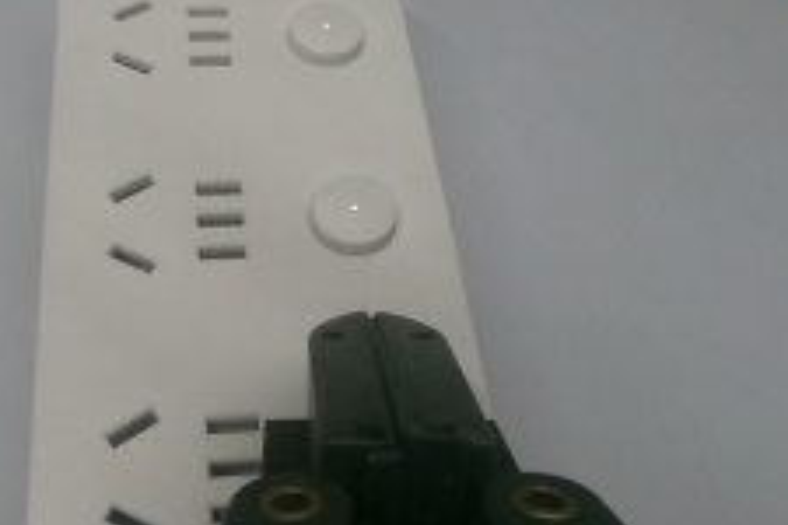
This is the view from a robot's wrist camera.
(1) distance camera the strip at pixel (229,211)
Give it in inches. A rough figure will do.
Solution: 5 in
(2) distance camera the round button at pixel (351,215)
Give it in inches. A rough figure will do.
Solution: 5 in
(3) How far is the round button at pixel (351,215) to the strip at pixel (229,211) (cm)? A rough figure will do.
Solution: 2 cm
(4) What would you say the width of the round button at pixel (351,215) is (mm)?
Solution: 14 mm
